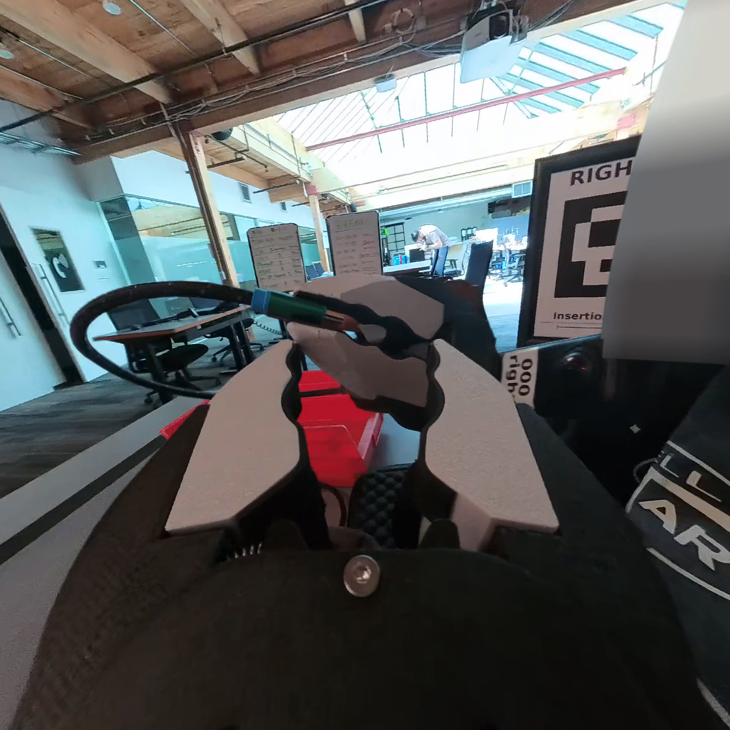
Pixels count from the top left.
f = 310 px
<question>Find out if the marker board at (584,245) is farther than 0.68 m from the camera
Options: Yes | No</question>
<answer>No</answer>
<question>Camera-to-grey table at (79,482) range?
Options: 2.833 m | 0.934 m | 0.536 m | 1.626 m</question>
<answer>0.536 m</answer>
<question>Say how far the HDMI plug at (292,308) is from the grey table at (79,482).
Options: 0.657 m | 0.300 m</question>
<answer>0.657 m</answer>
